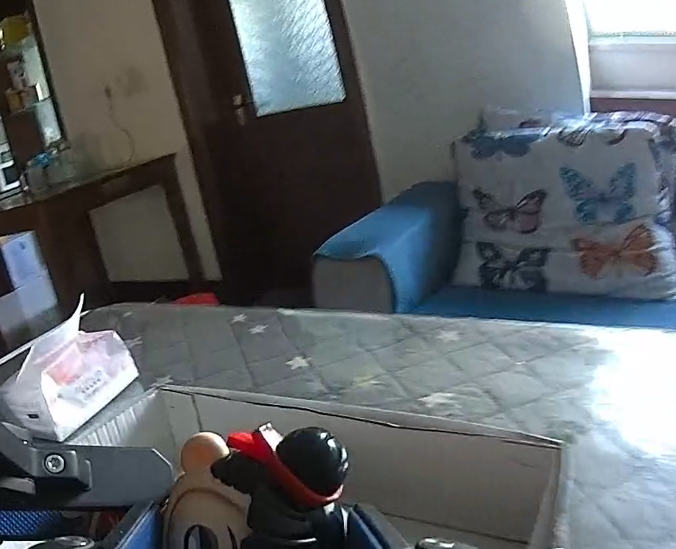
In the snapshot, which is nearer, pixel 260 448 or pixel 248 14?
pixel 260 448

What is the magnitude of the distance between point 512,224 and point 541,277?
0.174 metres

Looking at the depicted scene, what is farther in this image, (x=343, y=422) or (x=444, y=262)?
(x=444, y=262)

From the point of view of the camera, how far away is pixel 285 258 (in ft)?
8.571

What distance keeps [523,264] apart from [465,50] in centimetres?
79.5

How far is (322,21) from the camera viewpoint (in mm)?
2355

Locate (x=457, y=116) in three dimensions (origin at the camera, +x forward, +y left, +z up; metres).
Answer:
(1.938, -0.410, 0.540)

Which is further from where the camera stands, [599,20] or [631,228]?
[599,20]

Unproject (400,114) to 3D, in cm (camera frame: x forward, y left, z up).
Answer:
(203.0, -22.6, 56.2)

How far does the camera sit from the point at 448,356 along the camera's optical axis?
526 mm

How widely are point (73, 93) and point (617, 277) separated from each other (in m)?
2.536

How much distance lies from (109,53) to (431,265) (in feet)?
6.214

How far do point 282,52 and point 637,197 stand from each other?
164.3cm

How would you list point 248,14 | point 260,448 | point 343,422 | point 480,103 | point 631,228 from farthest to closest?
point 248,14 → point 480,103 → point 631,228 → point 343,422 → point 260,448

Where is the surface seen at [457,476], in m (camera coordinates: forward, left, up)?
(0.307, -0.068, -0.108)

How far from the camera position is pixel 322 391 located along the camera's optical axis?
501mm

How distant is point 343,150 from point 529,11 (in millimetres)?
938

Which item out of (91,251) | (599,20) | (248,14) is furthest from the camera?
(91,251)

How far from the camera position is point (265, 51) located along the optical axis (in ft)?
8.221

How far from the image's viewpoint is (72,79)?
2635 millimetres

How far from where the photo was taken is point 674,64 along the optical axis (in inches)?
78.11

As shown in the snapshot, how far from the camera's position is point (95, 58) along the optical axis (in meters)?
2.527

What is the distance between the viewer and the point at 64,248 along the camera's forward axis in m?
2.957
